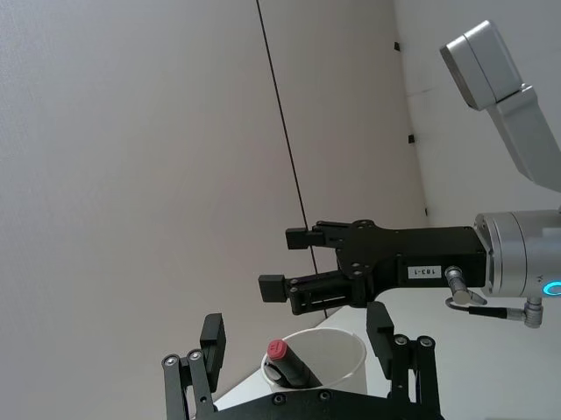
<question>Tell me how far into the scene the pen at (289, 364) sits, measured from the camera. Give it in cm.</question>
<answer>23.9</answer>
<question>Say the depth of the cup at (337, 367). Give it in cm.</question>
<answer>31.6</answer>
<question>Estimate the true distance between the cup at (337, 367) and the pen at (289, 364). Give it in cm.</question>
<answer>9.7</answer>
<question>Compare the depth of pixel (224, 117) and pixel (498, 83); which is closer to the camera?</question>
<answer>pixel (498, 83)</answer>
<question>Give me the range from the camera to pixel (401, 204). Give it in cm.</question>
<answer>74.4</answer>
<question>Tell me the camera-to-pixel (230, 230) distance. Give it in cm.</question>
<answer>45.2</answer>
